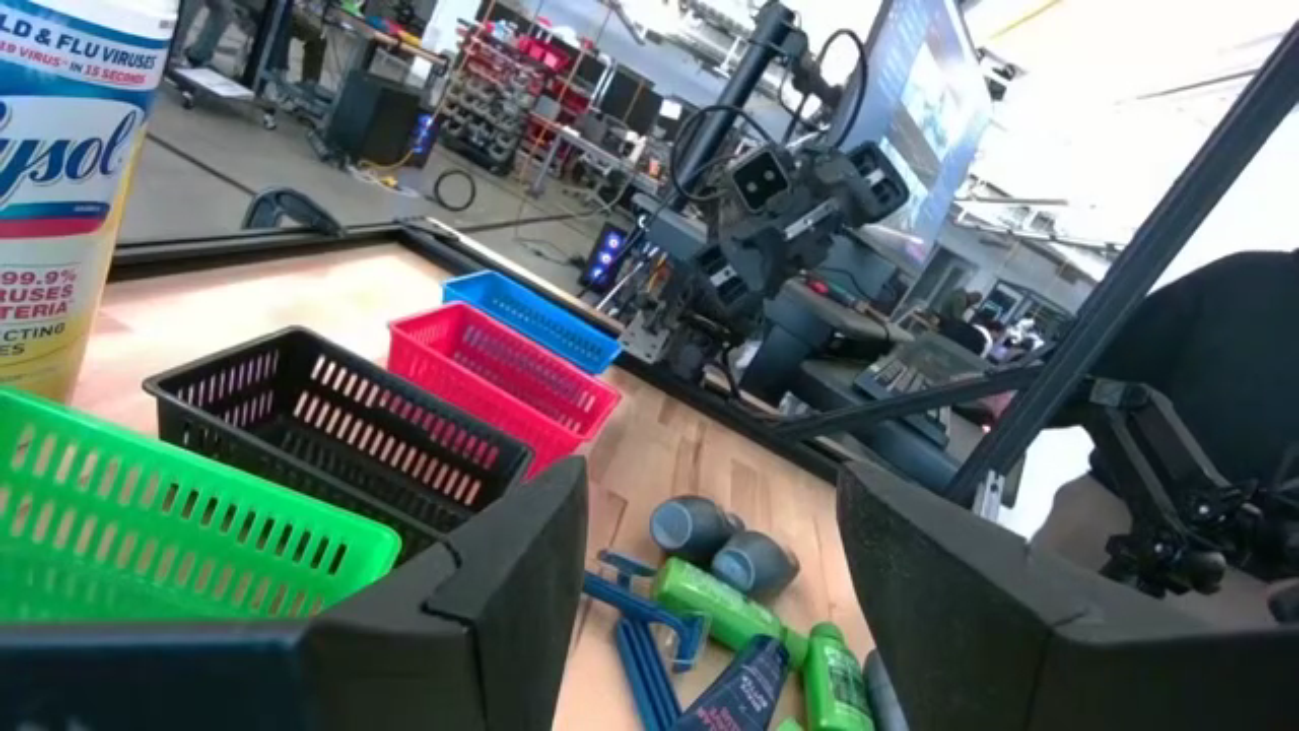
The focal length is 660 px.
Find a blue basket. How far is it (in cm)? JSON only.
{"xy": [534, 315], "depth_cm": 67.3}
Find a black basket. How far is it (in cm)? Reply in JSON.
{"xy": [281, 407], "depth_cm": 42.2}
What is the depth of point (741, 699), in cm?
35.3
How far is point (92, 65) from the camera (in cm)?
22.1
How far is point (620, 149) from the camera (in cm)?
384.1
